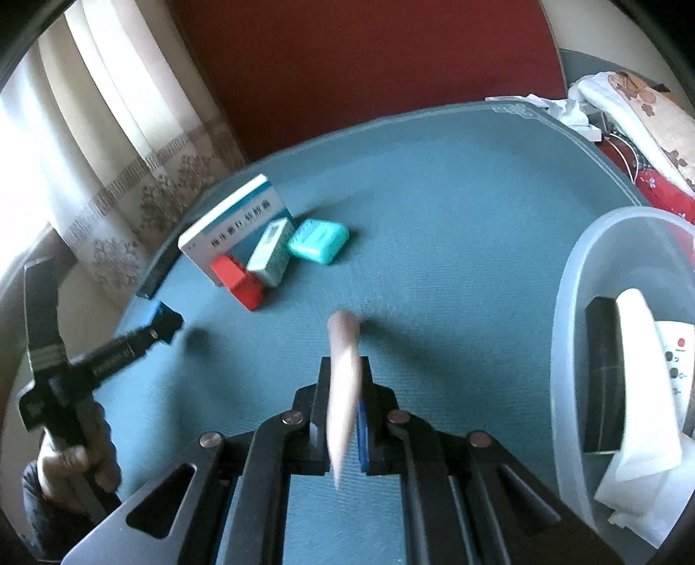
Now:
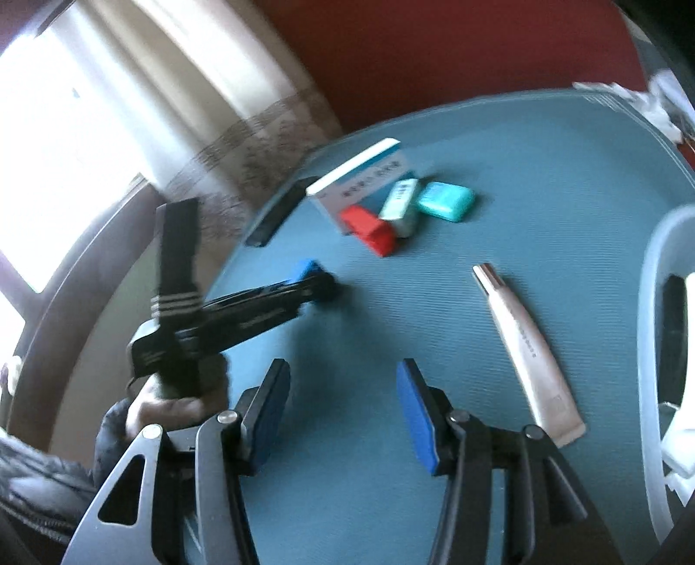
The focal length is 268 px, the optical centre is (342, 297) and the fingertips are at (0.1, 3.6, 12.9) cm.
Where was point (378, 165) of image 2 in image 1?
[247, 208]
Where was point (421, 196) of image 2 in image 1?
[293, 238]
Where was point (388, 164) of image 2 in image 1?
[258, 204]
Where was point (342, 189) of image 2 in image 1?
[210, 238]
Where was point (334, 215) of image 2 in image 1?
[204, 267]
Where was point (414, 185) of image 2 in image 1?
[284, 226]
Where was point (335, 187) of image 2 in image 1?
[203, 236]
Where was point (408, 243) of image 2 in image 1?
[276, 293]
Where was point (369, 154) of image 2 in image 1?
[236, 197]
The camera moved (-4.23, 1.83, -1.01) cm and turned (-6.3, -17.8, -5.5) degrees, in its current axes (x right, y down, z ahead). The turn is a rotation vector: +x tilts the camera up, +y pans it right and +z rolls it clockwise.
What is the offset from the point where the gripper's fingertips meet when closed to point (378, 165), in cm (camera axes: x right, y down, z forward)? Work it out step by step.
Match in image 1: (247, 208)
Lens distortion: too large to triangulate
Estimated depth ≈ 23.3 cm
Right of the camera ≈ 3.4 cm
Down from the camera ≈ -12.6 cm
From the fingertips = (right, down, depth) − fingertips = (3.4, -12.6, 23.3) − (0.1, 3.6, 12.9) = (3.3, -16.2, 10.4) cm
Is that point where the fingertips would close? no
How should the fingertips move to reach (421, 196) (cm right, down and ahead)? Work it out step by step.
Match in image 1: (293, 238)
Lens distortion: too large to triangulate
Estimated depth ≈ 23.8 cm
Right of the camera ≈ 7.7 cm
Down from the camera ≈ -9.8 cm
From the fingertips = (right, down, depth) − fingertips = (7.7, -9.8, 23.8) − (0.1, 3.6, 12.9) = (7.6, -13.4, 10.9) cm
Is that point where the fingertips would close? no
